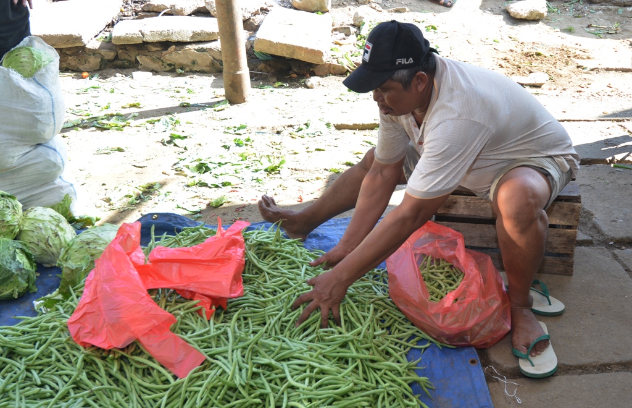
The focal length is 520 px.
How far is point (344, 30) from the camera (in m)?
6.797
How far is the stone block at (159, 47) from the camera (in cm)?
635.9
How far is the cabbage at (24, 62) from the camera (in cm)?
290.8
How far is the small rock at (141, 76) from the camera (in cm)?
622.3
